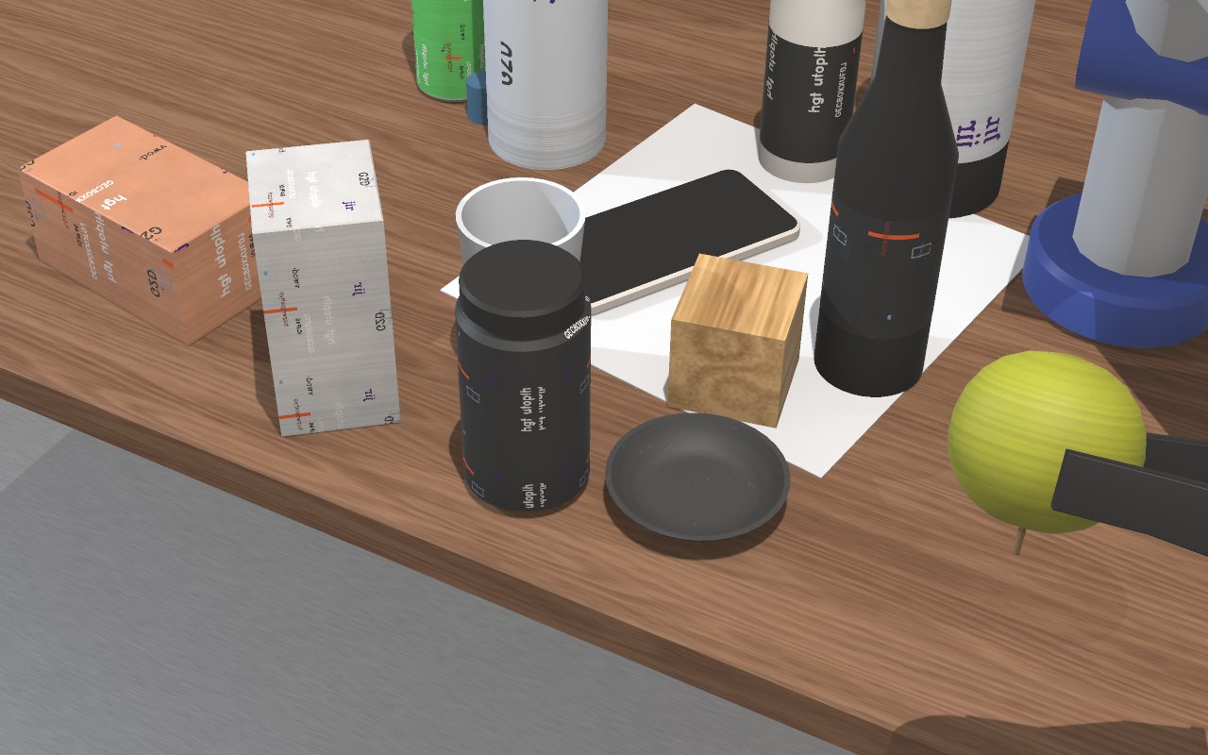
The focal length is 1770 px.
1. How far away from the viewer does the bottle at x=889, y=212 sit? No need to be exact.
87 centimetres
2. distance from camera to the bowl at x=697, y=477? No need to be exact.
90 centimetres
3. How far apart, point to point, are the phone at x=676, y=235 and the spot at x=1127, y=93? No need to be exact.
27 centimetres
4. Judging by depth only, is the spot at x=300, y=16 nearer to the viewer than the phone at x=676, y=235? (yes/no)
No
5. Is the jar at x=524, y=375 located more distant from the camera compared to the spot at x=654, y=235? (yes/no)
No
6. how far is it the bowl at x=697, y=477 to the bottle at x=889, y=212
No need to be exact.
16 centimetres
